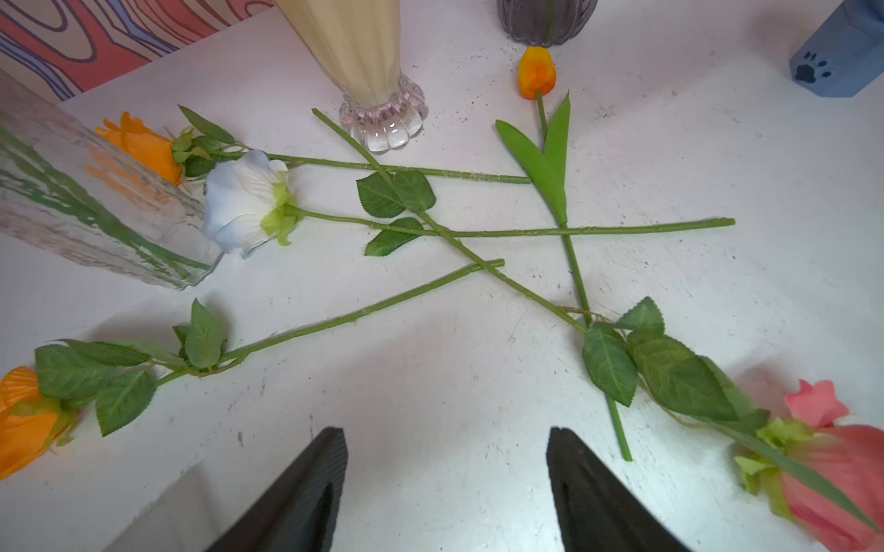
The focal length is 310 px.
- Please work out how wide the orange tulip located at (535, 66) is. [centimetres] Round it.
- Somewhere near 3 cm.
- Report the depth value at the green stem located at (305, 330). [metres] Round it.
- Its depth is about 0.25 m.
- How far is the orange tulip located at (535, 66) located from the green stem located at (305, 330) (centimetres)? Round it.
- ~30 cm
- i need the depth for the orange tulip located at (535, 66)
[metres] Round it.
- It's about 0.28 m away.
